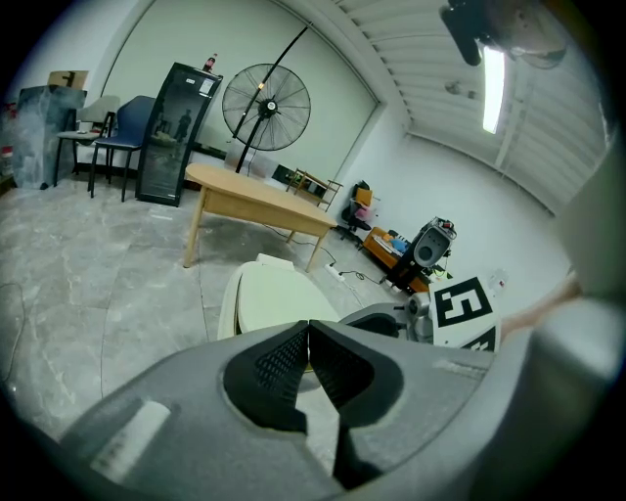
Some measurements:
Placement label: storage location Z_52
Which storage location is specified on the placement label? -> The specified storage location is Z_52.
Which of the spot at pixel x=417, y=213 or the spot at x=228, y=309 is the shorter distance from the camera? -> spot at x=228, y=309
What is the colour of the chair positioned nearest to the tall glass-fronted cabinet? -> Dark blue.
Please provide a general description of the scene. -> The photo shows an indoor room with a tiled floor, seen through a wide-angle lens. A wooden table stands near the middle, with a large fan, a tall glass-fronted cabinet and chairs behind it. A smooth, rounded object stands in front of the gripper, and a printed square marker is visible on the right.
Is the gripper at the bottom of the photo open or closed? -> The gripper is closed, with the tips of its fingers touching.
How far is the spot at pixel x=331, y=115 from where the picture was taken (metres)? Number only. -> 1.77
